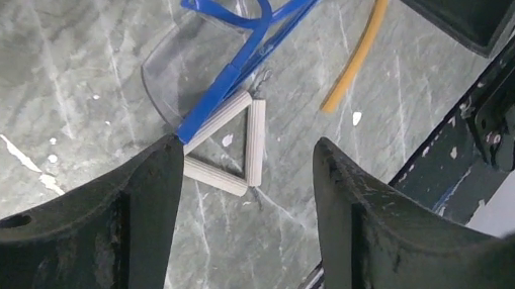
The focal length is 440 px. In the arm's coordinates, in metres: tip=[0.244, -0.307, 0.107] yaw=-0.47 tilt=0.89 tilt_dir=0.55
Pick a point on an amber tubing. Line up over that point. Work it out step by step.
Amber tubing: pixel (374, 27)
Going straight down, the gripper lands at: (150, 97)
Gap right in the picture ≈ 0.160 m
Gap up in the picture ≈ 0.038 m
Picture right, in the arm's axes = (cos(yaw), sin(yaw)) = (cos(-0.47), sin(-0.47)) = (0.892, -0.453)
Picture up, in the arm's axes = (-sin(yaw), cos(yaw)) = (0.453, 0.892)
Move = gap right · picture right + gap up · picture up = 0.160 · (0.892, -0.453) + 0.038 · (0.453, 0.892) = (0.160, -0.039) m
New position = tip + move = (0.244, -0.307) + (0.160, -0.039) = (0.404, -0.346) m
Length of the move = √(0.160² + (-0.039)²) = 0.165 m
Lined up before the move (within 0.02 m)? 0.165 ≥ 0.02, so no
